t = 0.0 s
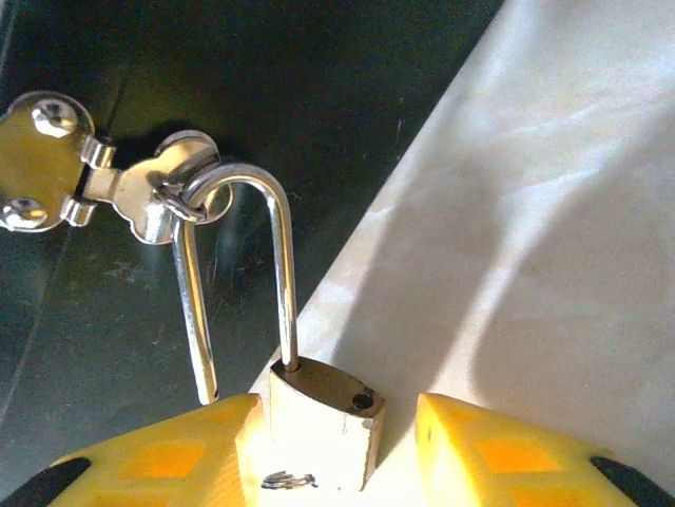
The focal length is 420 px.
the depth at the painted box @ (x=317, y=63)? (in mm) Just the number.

87

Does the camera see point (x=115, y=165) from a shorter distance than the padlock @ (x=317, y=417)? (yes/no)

Yes.

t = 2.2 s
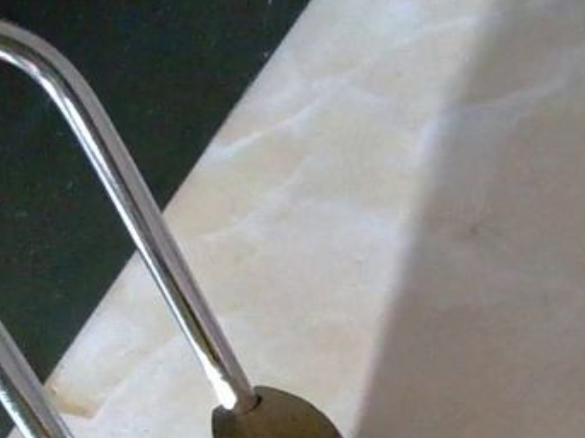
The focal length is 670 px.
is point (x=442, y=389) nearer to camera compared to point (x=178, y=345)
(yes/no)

Yes.

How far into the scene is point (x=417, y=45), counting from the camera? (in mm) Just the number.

104

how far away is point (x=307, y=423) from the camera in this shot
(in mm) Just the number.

79

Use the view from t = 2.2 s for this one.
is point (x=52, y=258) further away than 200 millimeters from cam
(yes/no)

No.

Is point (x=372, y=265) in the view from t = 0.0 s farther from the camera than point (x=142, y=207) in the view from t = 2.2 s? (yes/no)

Yes.

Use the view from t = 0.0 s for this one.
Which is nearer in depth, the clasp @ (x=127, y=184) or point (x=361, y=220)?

clasp @ (x=127, y=184)

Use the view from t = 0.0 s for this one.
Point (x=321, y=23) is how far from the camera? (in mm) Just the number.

85

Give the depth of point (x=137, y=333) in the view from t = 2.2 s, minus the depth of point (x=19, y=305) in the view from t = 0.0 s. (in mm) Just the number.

30

